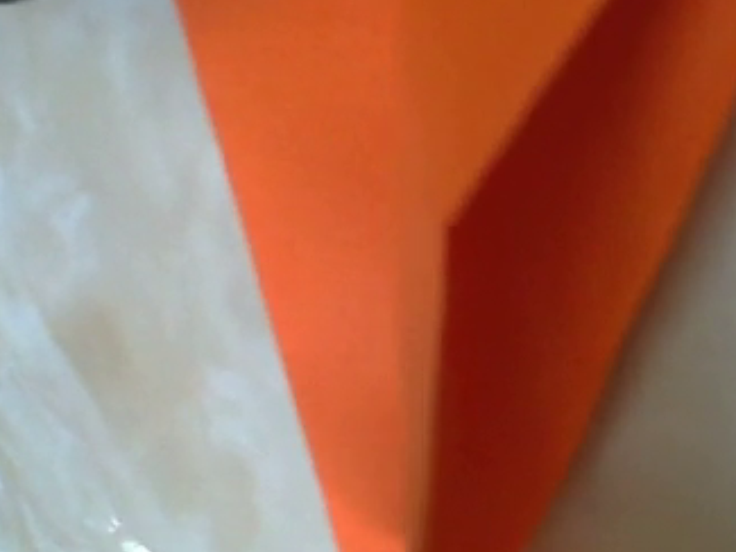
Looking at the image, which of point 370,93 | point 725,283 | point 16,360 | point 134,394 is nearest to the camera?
point 725,283

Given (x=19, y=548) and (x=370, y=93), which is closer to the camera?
(x=370, y=93)

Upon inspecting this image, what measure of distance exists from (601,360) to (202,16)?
6.7 centimetres

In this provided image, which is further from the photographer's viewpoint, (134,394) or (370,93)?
(134,394)

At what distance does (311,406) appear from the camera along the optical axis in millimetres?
117

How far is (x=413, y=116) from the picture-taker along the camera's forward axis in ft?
0.311

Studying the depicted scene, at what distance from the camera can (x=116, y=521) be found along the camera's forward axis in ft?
0.547

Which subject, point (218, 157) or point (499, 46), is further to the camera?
point (218, 157)

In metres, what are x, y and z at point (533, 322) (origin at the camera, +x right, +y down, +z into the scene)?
(0.016, 0.005, 0.089)

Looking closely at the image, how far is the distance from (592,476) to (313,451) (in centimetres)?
4.0

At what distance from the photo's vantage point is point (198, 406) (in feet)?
0.456

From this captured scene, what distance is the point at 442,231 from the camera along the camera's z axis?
0.310 ft

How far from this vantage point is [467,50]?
0.087m

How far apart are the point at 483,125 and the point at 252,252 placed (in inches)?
1.66

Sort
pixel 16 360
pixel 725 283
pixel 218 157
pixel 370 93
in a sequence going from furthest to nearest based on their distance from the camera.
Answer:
pixel 16 360
pixel 218 157
pixel 370 93
pixel 725 283

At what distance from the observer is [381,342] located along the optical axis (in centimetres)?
10.6

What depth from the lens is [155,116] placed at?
13.0 centimetres

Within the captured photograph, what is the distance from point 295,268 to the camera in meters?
0.113

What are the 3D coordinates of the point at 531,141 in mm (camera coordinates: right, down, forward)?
(15, -13, 84)

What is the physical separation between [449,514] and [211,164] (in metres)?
0.058

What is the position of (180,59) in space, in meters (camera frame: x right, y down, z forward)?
(-0.026, -0.030, 0.123)

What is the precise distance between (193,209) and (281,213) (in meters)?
0.021
